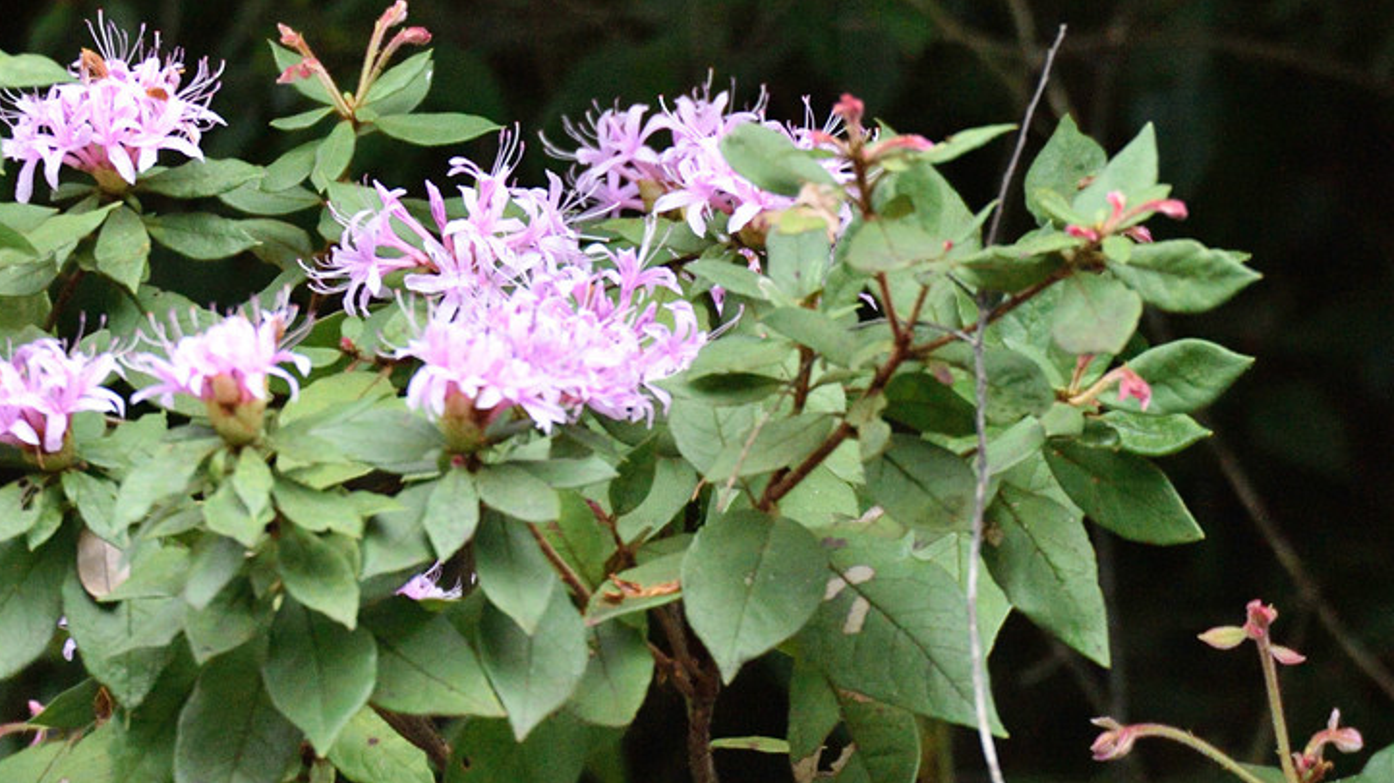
(1) Along whichever side is longest, how long is the pale pink flower located at [451, 238]?
Solution: 8.1 cm
(2) real length of the pink azalea flower located at [553, 350]?
Solution: 8.1 cm
(3) Jaw opening for the white and pink blossom located at [111, 115]?
Solution: 7.0 cm
(4) How far is the pink azalea flower located at [553, 350] from where the picture was taken?
Solution: 88.6 cm
(5) farther from camera: the white and pink blossom located at [111, 115] or the bare stick located at [983, 455]?
Solution: the white and pink blossom
